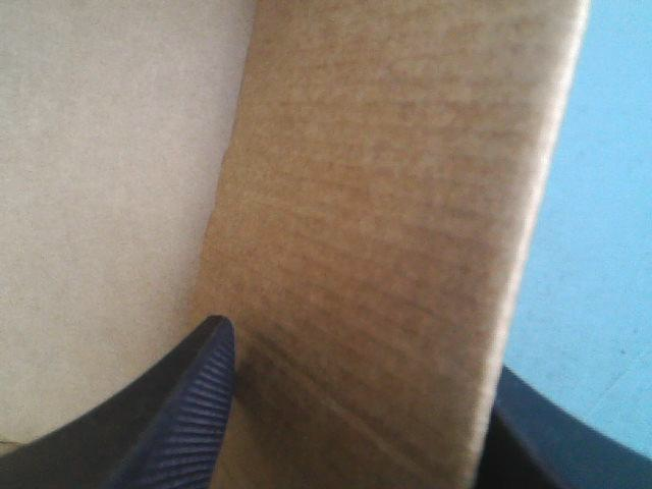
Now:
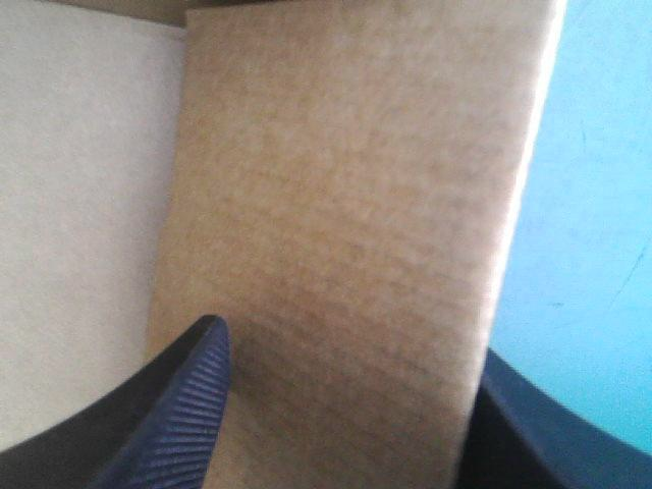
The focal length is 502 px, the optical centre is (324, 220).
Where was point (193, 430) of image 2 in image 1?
on the gripper
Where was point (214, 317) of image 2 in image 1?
on the gripper
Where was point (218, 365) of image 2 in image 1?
on the gripper
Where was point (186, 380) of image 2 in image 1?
on the gripper
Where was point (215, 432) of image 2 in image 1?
on the gripper
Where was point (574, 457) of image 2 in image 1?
on the gripper
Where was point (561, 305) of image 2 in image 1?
out of view
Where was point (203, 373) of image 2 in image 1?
on the gripper
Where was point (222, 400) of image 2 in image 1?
on the gripper
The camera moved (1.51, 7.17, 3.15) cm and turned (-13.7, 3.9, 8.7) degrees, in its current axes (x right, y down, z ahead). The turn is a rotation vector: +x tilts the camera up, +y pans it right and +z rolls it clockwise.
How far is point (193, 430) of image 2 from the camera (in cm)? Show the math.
Same point in image 1: it moves with the camera, so can't triangulate
Depth: about 9.4 cm
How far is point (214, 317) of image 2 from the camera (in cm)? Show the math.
Same point in image 1: it moves with the camera, so can't triangulate
Depth: about 11.5 cm
